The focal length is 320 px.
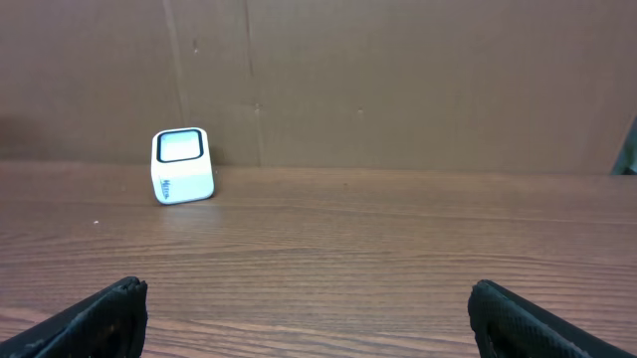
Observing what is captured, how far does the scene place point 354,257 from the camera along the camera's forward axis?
394 mm

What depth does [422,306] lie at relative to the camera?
0.322 m

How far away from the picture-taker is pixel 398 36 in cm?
52.9

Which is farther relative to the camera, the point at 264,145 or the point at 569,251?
the point at 264,145

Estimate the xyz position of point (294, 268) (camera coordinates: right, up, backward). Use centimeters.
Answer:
(-2.5, -10.6, -37.7)

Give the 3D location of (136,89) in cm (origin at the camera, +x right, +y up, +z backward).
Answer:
(-34.2, 16.8, -61.4)

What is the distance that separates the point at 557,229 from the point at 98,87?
81.5 cm

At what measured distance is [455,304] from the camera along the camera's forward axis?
324mm

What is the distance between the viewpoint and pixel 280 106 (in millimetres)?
601

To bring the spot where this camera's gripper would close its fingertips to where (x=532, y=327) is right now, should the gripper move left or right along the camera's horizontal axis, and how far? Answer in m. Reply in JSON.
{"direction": "right", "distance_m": 0.047}

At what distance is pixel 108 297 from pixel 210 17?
569 mm

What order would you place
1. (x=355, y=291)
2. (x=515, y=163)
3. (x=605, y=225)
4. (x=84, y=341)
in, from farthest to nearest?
(x=515, y=163) → (x=605, y=225) → (x=355, y=291) → (x=84, y=341)

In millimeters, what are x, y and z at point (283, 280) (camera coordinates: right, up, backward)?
(-36, -115, -358)

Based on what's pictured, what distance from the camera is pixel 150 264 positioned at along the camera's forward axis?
0.386m

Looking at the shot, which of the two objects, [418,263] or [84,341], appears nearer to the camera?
[84,341]

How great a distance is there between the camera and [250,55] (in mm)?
565

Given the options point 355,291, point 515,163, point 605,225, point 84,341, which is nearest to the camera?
point 84,341

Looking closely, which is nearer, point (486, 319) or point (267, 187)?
point (486, 319)

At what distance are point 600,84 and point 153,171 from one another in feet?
2.415

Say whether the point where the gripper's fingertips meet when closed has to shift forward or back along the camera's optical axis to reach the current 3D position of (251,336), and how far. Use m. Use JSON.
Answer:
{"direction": "forward", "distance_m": 0.199}

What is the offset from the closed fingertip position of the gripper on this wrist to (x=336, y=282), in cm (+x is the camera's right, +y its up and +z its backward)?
(2.4, -8.0, -25.9)

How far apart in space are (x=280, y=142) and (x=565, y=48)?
0.505 m

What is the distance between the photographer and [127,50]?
0.582 metres

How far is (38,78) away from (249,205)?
510mm

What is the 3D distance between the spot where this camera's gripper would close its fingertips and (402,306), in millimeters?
262

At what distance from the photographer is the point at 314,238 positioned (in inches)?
16.89

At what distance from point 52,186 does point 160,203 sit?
0.239m
